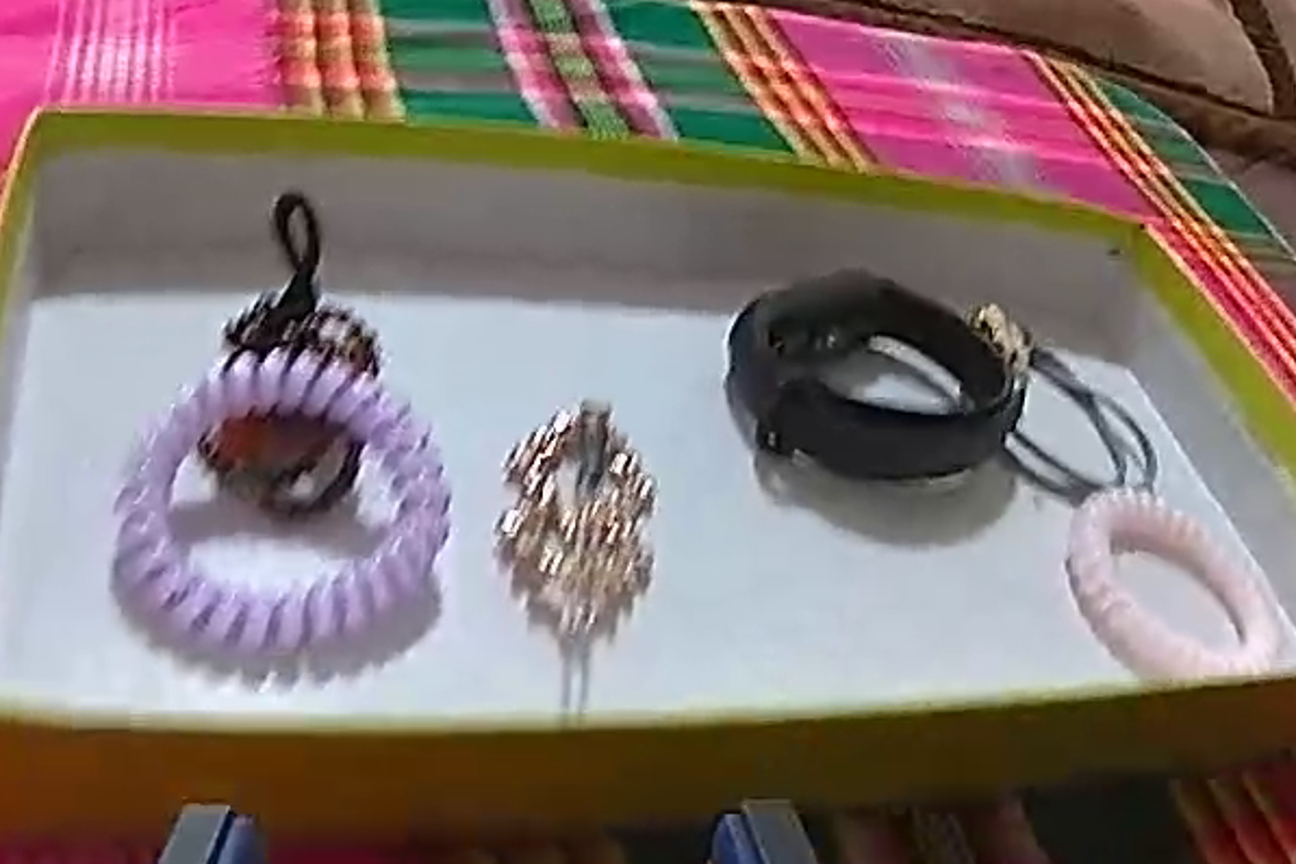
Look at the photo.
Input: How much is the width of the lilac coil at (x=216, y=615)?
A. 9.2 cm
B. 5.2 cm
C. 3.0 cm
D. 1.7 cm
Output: B
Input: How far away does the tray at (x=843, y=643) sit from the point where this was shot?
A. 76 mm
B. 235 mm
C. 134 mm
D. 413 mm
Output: B
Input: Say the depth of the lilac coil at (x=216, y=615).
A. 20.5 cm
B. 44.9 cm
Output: A
